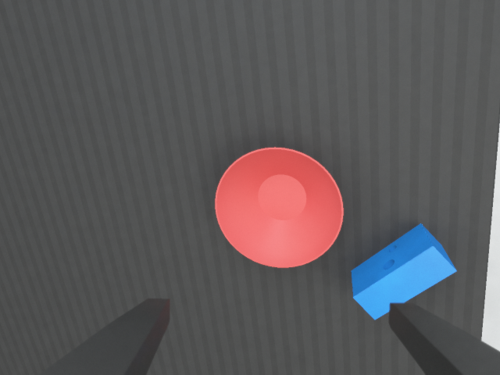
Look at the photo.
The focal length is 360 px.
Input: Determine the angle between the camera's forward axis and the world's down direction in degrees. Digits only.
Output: 23
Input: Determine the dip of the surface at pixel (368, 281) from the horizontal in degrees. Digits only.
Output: 90
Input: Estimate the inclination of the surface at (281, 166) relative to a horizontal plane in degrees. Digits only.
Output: 43
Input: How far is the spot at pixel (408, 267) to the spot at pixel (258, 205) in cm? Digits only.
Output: 14
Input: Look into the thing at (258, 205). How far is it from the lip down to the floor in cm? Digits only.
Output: 3
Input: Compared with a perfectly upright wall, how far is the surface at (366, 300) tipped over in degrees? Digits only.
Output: 90
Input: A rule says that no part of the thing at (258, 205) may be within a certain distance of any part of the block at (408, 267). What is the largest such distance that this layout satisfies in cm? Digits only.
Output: 4
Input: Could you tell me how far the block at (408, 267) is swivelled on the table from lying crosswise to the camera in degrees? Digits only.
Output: 46
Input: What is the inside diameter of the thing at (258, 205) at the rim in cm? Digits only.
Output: 11
